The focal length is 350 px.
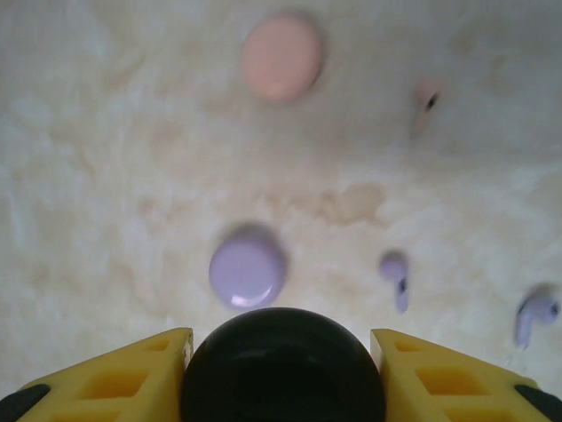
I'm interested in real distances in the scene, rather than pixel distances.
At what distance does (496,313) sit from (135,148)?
26.0 centimetres

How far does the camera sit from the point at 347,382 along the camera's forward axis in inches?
2.78

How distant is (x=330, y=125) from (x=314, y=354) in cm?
17.1

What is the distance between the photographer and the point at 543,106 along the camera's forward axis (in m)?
0.191

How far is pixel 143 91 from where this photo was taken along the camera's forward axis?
251 millimetres

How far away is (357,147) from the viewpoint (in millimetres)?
216

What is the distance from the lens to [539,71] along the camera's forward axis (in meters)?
0.191

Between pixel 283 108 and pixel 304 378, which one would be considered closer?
pixel 304 378

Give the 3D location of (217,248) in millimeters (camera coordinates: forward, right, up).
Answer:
(241, -44, -26)

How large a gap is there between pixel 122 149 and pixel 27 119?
0.093 meters

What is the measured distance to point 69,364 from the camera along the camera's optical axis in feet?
0.908

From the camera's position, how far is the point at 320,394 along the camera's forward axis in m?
0.071

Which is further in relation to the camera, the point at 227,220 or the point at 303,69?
the point at 227,220

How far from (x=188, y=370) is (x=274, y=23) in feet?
0.648

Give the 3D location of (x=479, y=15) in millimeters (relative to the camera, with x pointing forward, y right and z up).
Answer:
(197, 112, 110)

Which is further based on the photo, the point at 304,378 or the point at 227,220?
the point at 227,220

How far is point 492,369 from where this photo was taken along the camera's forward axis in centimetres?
6.9

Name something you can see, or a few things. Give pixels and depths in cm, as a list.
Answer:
- purple case (247, 269): 21.6 cm
- black case (281, 376): 7.1 cm
